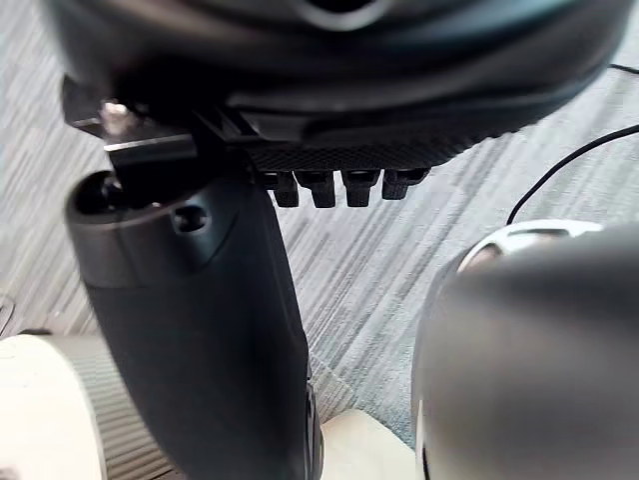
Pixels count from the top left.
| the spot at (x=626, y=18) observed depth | 8.4 cm |
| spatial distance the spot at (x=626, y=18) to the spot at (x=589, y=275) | 8.4 cm |
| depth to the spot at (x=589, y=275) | 6.2 cm |
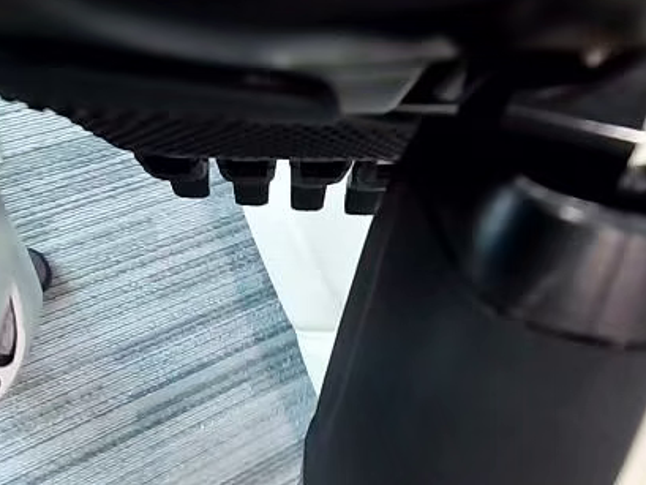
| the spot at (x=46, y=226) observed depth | 52.5 cm |
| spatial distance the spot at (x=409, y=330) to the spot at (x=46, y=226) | 57.6 cm |
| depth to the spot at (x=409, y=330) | 5.3 cm |
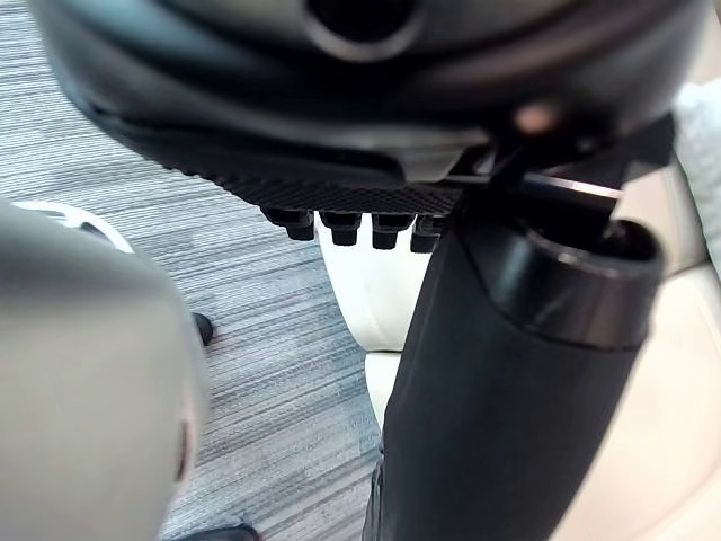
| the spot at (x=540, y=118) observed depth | 4.7 cm |
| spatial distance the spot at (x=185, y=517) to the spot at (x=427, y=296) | 68.5 cm |
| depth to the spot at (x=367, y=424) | 67.0 cm |
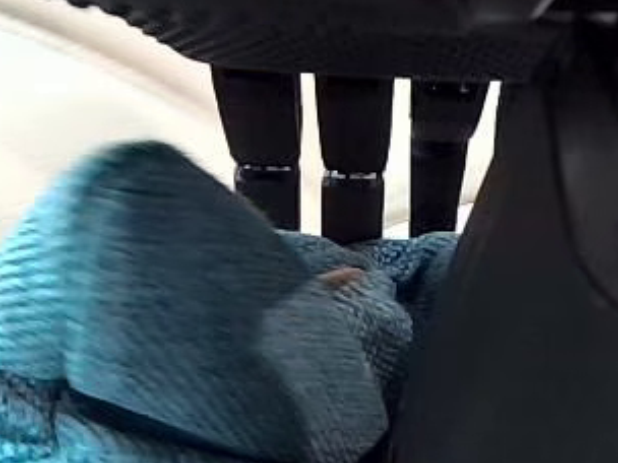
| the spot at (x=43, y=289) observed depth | 6.6 cm |
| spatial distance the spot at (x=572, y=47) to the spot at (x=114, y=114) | 19.1 cm |
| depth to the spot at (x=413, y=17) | 5.4 cm |
